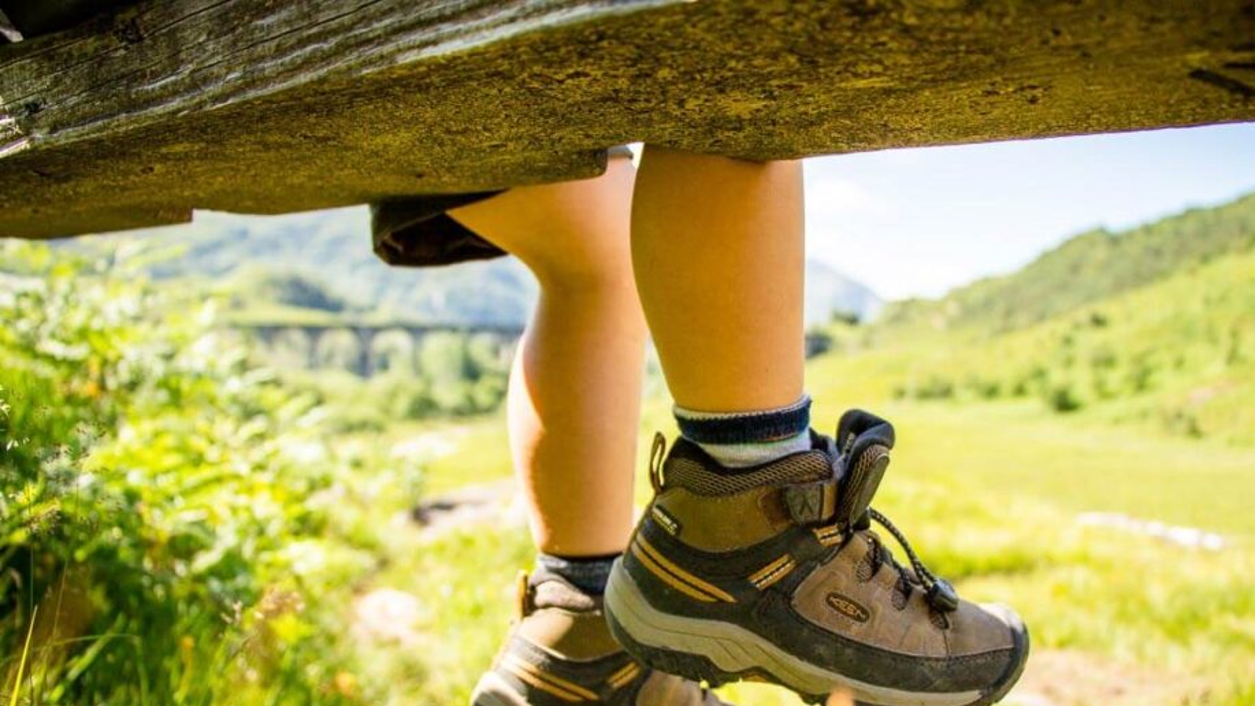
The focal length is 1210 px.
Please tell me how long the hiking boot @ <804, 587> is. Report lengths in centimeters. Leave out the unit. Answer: 19.0
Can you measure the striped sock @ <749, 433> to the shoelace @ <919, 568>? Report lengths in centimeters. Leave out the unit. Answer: 12.3
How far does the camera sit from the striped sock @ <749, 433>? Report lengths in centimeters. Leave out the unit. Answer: 55.2
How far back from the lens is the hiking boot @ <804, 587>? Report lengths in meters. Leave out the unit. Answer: 0.565
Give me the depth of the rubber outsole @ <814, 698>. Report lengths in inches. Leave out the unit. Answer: 22.7
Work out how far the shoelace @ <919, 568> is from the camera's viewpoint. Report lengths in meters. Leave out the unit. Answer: 0.608
